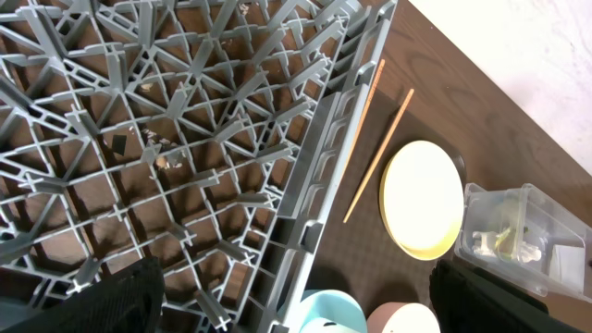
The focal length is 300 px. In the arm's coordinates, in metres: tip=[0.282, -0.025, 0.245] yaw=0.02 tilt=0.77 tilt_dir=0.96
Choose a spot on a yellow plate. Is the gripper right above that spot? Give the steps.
Yellow plate: pixel (422, 200)
Where the gripper would land: (190, 232)
Offset right in the picture ≈ 0.373 m
Offset up in the picture ≈ 0.036 m
Picture right, in the arm's axes = (cos(yaw), sin(yaw)) = (cos(0.02), sin(0.02)) = (1.000, 0.020)
Picture up, in the arm's axes = (-sin(yaw), cos(yaw)) = (-0.020, 1.000)
Move = offset right × picture right + offset up × picture up = 0.373 × (1.000, 0.020) + 0.036 × (-0.020, 1.000) = (0.372, 0.043) m
New position = tip + move = (0.282, -0.025) + (0.372, 0.043) = (0.654, 0.018) m
Length of the move = √(0.372² + 0.043²) = 0.374 m
Lined up (within 0.02 m)? 0.374 ≥ 0.02, so no
